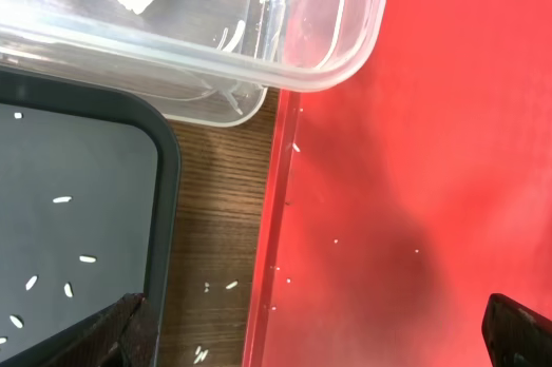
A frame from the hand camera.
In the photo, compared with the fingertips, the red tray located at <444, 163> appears higher.
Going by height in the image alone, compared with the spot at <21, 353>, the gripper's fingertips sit higher.
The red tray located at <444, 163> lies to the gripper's right.
